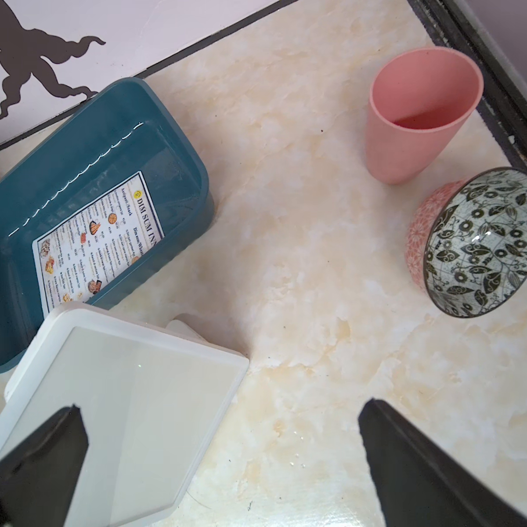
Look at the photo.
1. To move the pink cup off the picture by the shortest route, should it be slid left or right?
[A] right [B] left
A
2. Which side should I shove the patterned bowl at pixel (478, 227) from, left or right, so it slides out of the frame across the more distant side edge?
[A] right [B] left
A
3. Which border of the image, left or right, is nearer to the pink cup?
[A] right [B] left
A
